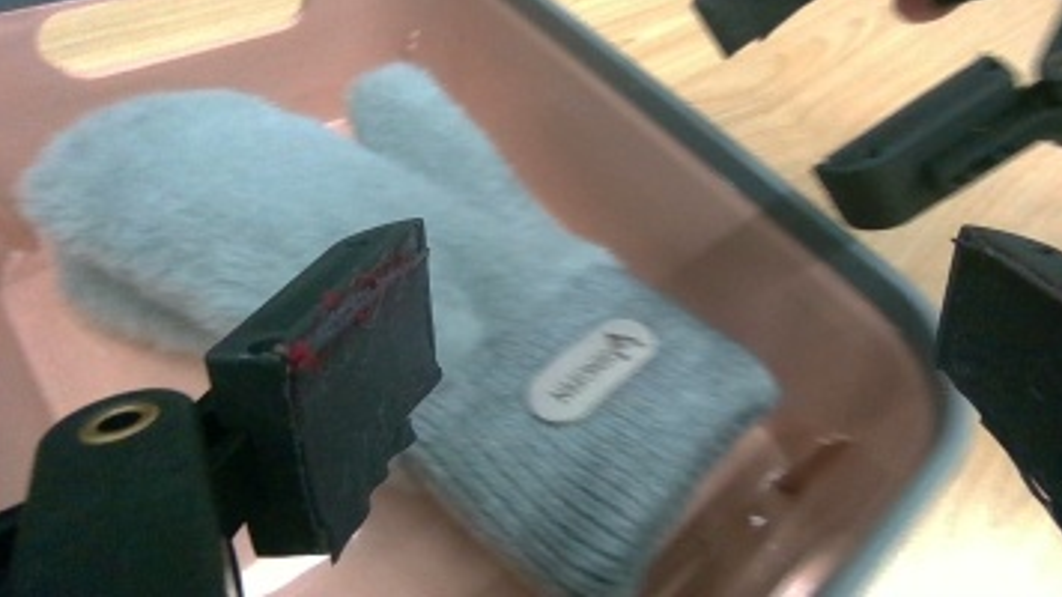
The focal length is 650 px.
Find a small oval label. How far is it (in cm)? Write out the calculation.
Position in the image: (598, 365)
Endpoints: (571, 348), (611, 392)
Apparent size = √((611 − 571)² + (392 − 348)²) = 59 px
True size ≈ 1.5 cm
Depth = focal length × true size / apparent size = 650 × 1.5 / 59 = 16.5 cm
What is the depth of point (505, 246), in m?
0.185
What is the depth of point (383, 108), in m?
0.211
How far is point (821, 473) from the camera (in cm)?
19.2
